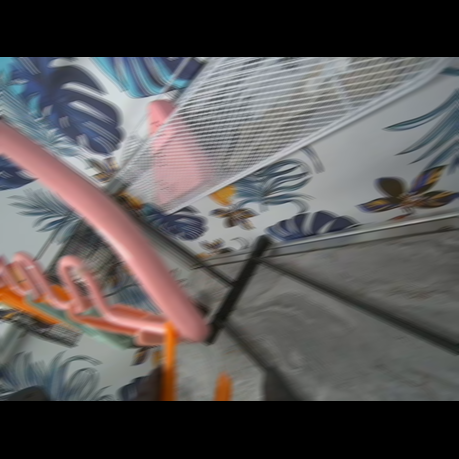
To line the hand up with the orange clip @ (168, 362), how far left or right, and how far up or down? Left: 18 mm and up: 12 mm.
